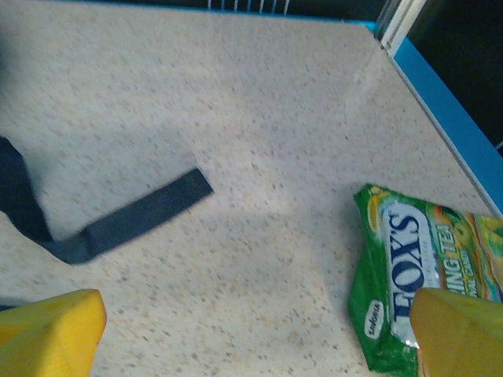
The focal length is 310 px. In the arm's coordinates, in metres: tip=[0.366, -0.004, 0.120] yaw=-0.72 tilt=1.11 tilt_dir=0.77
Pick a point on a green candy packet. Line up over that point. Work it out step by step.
Green candy packet: pixel (409, 267)
Going straight down, the gripper lands at: (226, 360)
Error right in the picture ≈ 0.117 m
Error up in the picture ≈ 0.053 m
Picture right, in the arm's axes = (cos(yaw), sin(yaw)) = (cos(-0.72), sin(-0.72)) = (0.752, -0.659)
Picture up, in the arm's axes = (-sin(yaw), cos(yaw)) = (0.659, 0.752)
Move = error right × picture right + error up × picture up = 0.117 × (0.752, -0.659) + 0.053 × (0.659, 0.752) = (0.123, -0.037) m
New position = tip + move = (0.366, -0.004) + (0.123, -0.037) = (0.489, -0.041) m
Length of the move = √(0.123² + (-0.037)²) = 0.128 m
Lined up before the move (within 0.02 m)? 0.128 ≥ 0.02, so no
